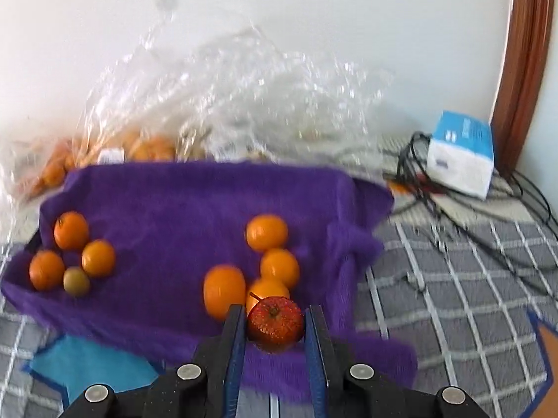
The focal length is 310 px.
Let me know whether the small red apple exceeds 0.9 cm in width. yes
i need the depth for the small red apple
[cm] 10.7 cm
